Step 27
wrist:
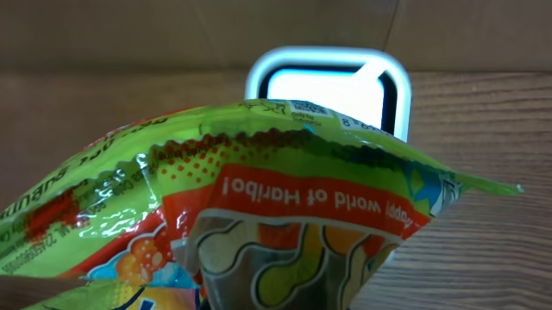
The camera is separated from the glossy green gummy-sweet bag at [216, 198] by 55 millimetres.
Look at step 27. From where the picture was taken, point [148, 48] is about 265 millimetres away.
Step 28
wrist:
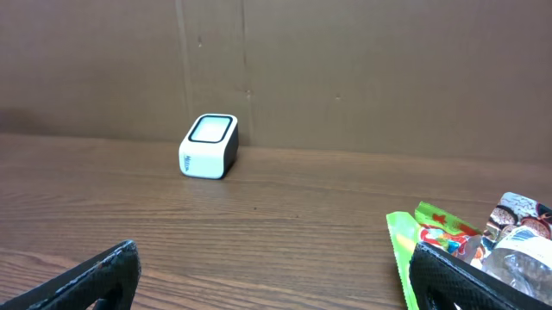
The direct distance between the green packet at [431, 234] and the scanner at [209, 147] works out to 367 millimetres.
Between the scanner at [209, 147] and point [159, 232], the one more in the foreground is point [159, 232].
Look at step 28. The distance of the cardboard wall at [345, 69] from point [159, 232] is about 444 millimetres.
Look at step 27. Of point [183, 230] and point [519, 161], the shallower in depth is point [183, 230].
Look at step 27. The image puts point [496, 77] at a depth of 224 millimetres.
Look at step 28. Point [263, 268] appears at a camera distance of 328 millimetres.
